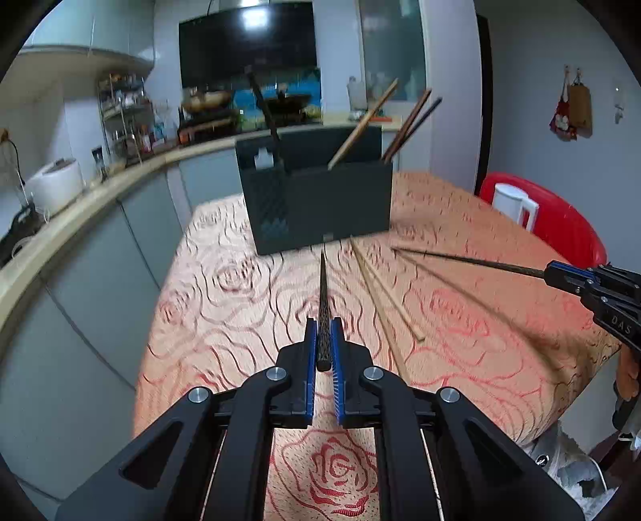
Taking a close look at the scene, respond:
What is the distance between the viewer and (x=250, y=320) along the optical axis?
252 millimetres

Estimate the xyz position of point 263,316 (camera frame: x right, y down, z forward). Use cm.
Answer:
(-6.0, 5.4, 25.5)

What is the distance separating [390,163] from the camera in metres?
0.315

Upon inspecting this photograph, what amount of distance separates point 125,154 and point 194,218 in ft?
3.295

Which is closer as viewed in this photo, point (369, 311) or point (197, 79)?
point (369, 311)

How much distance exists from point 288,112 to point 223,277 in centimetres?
120.2

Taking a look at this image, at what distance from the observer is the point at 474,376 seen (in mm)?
173

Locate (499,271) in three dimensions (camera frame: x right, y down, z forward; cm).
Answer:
(25.3, 0.8, 28.2)

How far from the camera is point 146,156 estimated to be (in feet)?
3.367

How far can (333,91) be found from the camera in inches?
53.60

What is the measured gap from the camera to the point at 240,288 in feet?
0.970

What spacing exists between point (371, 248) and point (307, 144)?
0.172m

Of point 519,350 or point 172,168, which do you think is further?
point 172,168

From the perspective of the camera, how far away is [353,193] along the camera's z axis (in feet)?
1.071

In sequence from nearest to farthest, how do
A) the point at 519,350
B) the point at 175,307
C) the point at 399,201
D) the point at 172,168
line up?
the point at 519,350
the point at 175,307
the point at 399,201
the point at 172,168

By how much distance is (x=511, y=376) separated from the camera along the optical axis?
162mm

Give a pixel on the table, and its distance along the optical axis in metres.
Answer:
(461, 329), 0.218 metres

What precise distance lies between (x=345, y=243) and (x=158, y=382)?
302 mm

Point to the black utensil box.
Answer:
(321, 204)
